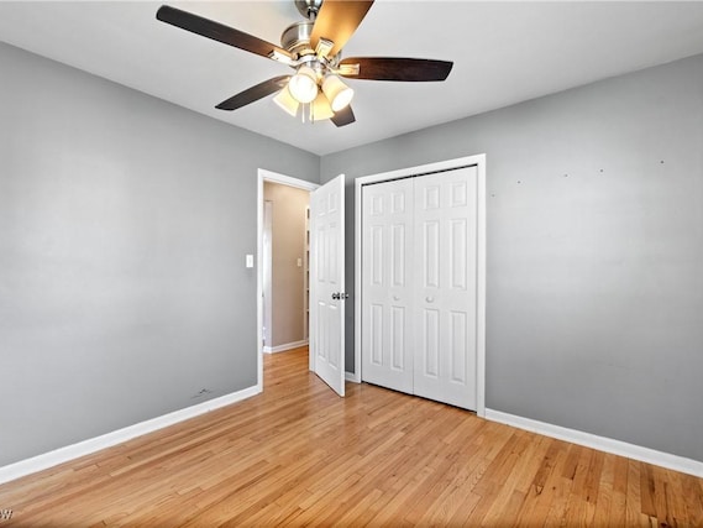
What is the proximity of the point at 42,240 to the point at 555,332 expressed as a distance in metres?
3.43

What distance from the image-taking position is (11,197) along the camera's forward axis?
1.97m

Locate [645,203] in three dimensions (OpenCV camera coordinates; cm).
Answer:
(186, -38, 233)

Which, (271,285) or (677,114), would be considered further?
(271,285)

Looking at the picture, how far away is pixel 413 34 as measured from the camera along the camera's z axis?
195 centimetres

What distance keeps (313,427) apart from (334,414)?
0.27 metres

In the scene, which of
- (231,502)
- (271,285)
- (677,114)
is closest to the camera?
(231,502)

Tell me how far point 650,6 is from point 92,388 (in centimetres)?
380

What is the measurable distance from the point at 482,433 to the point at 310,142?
3006mm

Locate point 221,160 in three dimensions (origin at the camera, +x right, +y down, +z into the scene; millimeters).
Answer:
(-1132, -903, 3062)

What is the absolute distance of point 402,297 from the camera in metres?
3.41

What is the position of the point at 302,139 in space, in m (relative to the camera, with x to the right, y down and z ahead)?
(-0.50, -1.24, 3.53)

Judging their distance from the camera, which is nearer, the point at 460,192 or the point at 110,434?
the point at 110,434

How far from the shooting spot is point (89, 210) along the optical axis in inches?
89.6

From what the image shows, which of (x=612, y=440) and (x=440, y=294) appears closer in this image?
(x=612, y=440)

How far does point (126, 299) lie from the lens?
245 cm

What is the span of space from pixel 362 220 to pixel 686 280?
2.46m

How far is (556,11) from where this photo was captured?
1804 mm

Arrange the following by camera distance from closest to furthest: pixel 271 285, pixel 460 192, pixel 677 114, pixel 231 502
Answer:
pixel 231 502 → pixel 677 114 → pixel 460 192 → pixel 271 285

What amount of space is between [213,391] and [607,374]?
9.64 ft

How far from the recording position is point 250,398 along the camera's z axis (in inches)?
126

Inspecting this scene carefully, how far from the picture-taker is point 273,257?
497 centimetres

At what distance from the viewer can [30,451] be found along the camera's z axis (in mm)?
2020
